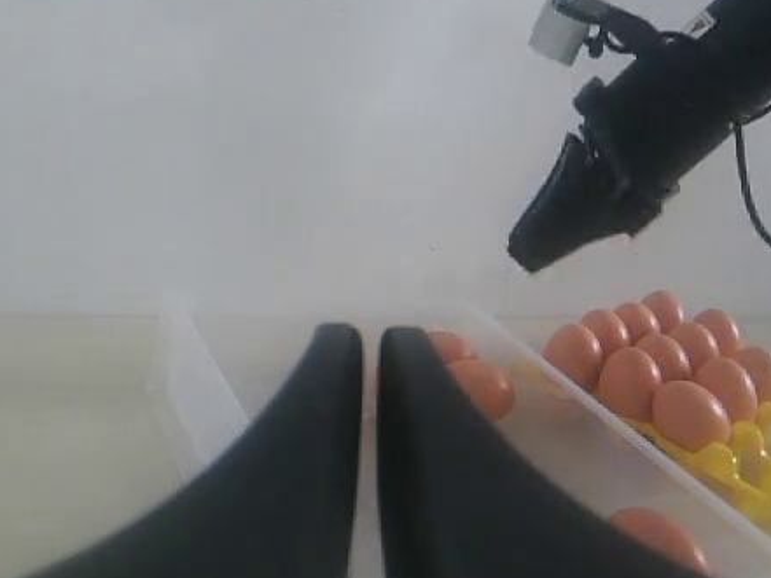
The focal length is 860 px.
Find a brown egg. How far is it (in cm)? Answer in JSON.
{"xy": [687, 411], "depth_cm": 58.8}
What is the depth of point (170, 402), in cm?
57.0
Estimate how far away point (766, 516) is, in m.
0.555
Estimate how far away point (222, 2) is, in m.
0.608
